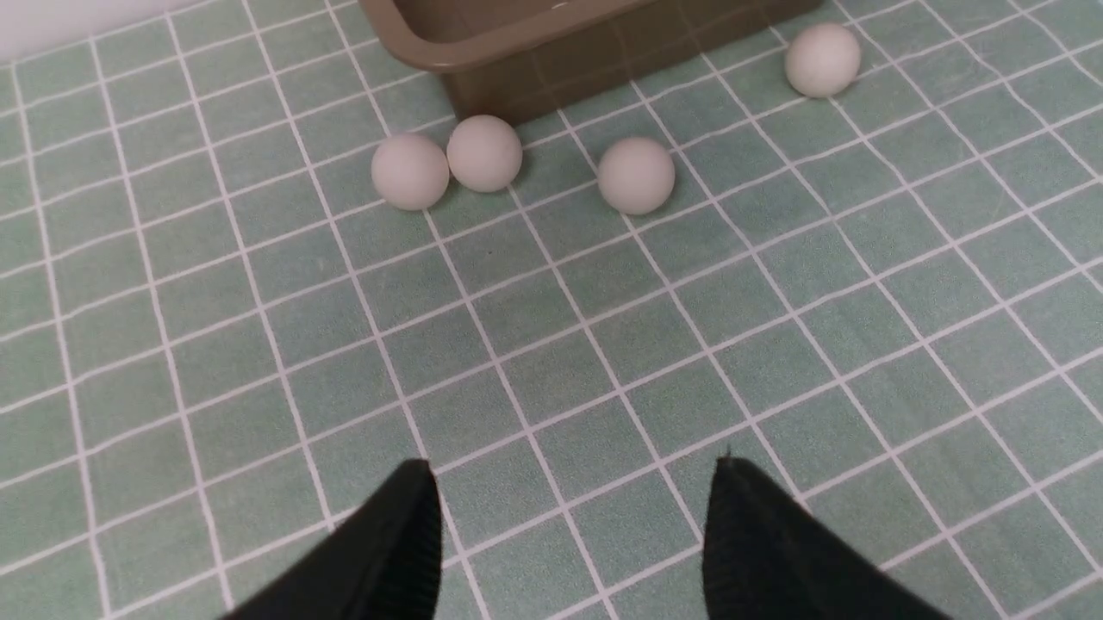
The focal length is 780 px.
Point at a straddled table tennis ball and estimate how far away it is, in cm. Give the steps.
Pixel: (825, 52)
Edges: (785, 60), (860, 60)
Apparent size = 860 − 785 = 75 px
Real size ≈ 3.9 cm
Depth = focal length × real size ÷ apparent size = 780 × 3.9 ÷ 75 = 40.6 cm
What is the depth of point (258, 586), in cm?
33.1
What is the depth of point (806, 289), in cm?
39.2
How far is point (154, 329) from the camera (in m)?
0.392
